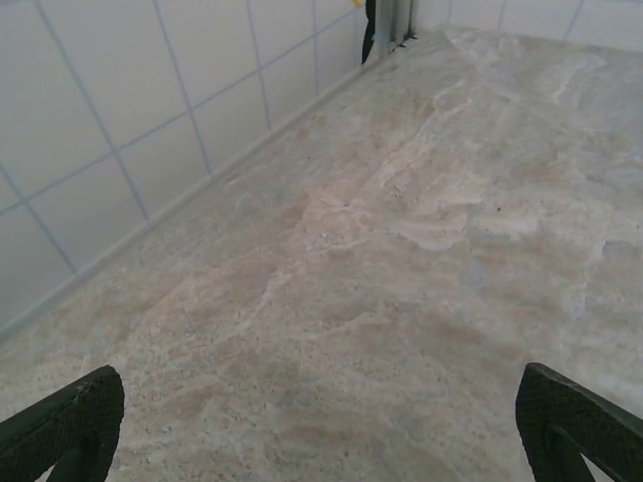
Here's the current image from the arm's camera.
In the actual world, the tiled wall at x=84, y=149 is how far from point x=163, y=76? Answer in m.
0.077 m

Has point x=163, y=76 got more than 0.2 m of space between it and the camera?
yes

What's the camera's distance to the tiled wall at x=84, y=149? Answer in m.
0.266 m

How far is point x=362, y=403 located from point x=343, y=122? Answer in m.
0.235 m

